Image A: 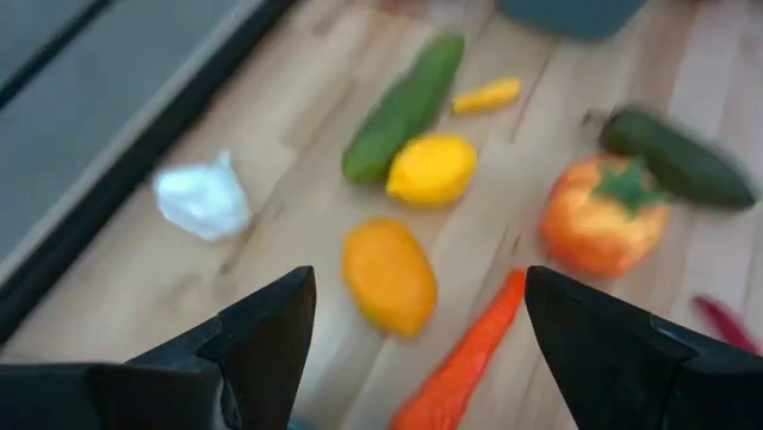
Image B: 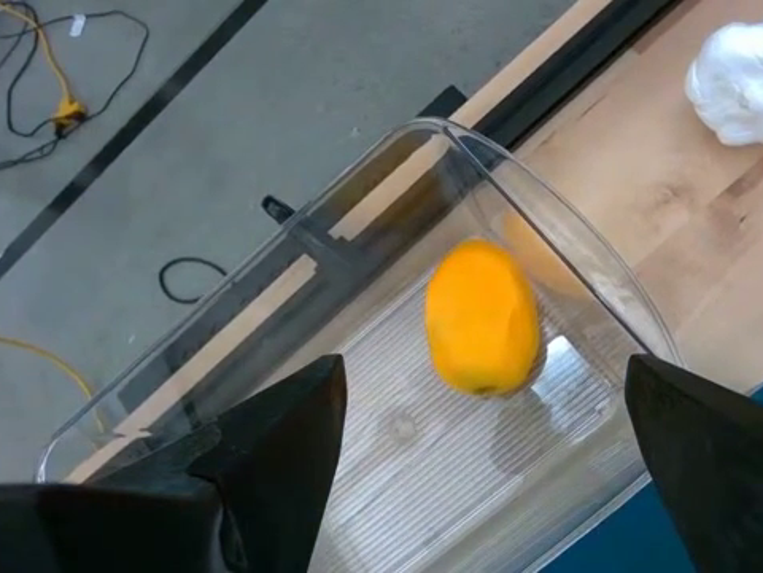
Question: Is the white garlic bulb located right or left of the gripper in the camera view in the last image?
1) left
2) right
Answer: 2

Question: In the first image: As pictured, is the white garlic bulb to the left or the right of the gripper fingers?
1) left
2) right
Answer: 1

